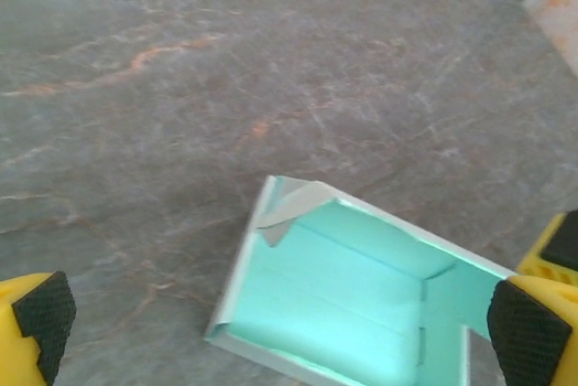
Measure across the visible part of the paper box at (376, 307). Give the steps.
Real size ≈ 15.4 cm
Edge pixels: (239, 252), (466, 344)
Apparent size = √((466 − 239)² + (344 − 252)²) = 245 px
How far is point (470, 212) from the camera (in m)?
0.401
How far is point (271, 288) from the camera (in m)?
0.286
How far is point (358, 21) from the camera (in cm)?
51.2
